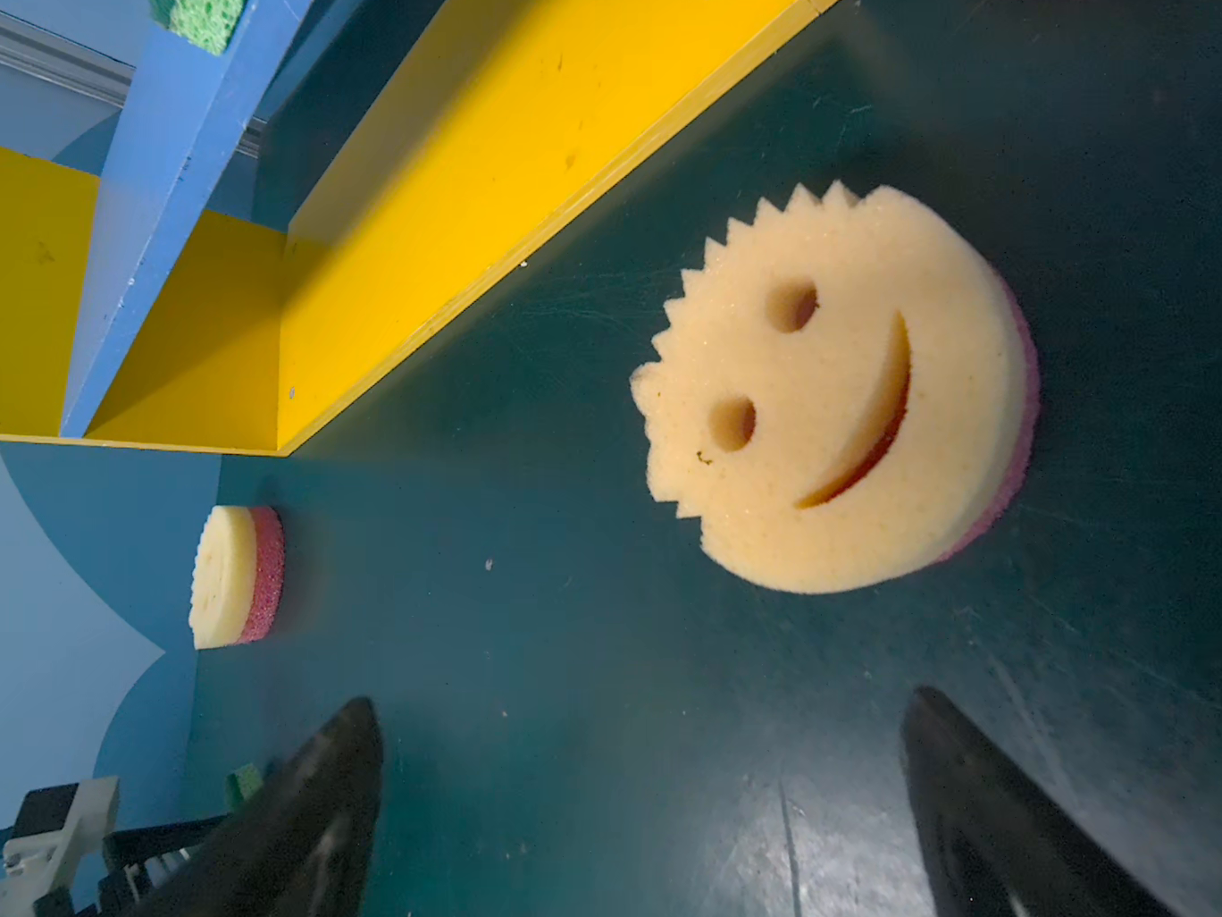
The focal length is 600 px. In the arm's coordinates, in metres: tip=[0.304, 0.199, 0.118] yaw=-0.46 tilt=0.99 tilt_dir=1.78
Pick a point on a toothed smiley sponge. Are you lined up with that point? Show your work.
Toothed smiley sponge: at (841, 385)
Where the gripper would land, going straight down: (881, 637)
Error right in the picture ≈ 0.011 m, after correcting for the viewing angle (in raw pixels, the point is left of the landing spot)
Error up in the picture ≈ 0.060 m
Picture right, in the arm's axes = (cos(yaw), sin(yaw)) = (cos(-0.46), sin(-0.46)) = (0.896, -0.444)
Picture up, in the arm's axes = (-sin(yaw), cos(yaw)) = (0.444, 0.896)
Move = error right · picture right + error up · picture up = 0.011 · (0.896, -0.444) + 0.060 · (0.444, 0.896) = (0.036, 0.049) m
New position = tip + move = (0.304, 0.199) + (0.036, 0.049) = (0.340, 0.248) m
Length of the move = √(0.036² + 0.049²) = 0.061 m
Lined up (within 0.02 m)? 0.061 ≥ 0.02, so no
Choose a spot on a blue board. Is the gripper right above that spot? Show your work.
Blue board: at (197, 91)
Where the gripper would land, going straight down: (881, 637)
Error right in the picture ≈ -0.176 m
Error up in the picture ≈ 0.176 m
Picture right, in the arm's axes = (cos(yaw), sin(yaw)) = (cos(-0.46), sin(-0.46)) = (0.896, -0.444)
Picture up, in the arm's axes = (-sin(yaw), cos(yaw)) = (0.444, 0.896)
Move = error right · picture right + error up · picture up = -0.176 · (0.896, -0.444) + 0.176 · (0.444, 0.896) = (-0.080, 0.236) m
New position = tip + move = (0.304, 0.199) + (-0.080, 0.236) = (0.224, 0.435) m
Length of the move = √((-0.080)² + 0.236²) = 0.249 m
Lined up (within 0.02 m)? 0.249 ≥ 0.02, so no
